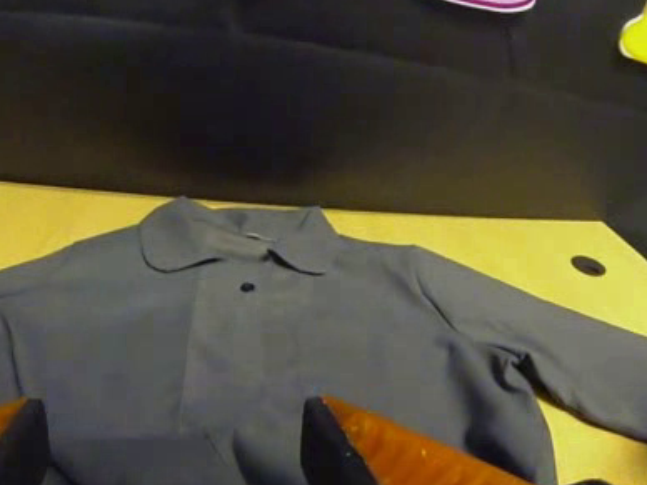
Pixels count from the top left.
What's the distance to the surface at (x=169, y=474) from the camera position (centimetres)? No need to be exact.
The depth is 26 centimeters.

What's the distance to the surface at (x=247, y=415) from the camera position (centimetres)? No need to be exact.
The depth is 38 centimeters.

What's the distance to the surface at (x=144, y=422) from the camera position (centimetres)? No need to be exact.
The depth is 35 centimeters.

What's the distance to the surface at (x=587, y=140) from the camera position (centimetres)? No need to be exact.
The depth is 65 centimeters.

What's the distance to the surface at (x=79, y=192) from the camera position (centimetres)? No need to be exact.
The depth is 63 centimeters.

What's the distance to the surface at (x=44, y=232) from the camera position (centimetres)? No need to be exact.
The depth is 54 centimeters.

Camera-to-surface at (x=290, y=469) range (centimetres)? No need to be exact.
Depth: 30 centimeters.

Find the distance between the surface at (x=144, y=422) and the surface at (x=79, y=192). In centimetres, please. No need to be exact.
I'd say 41 centimeters.

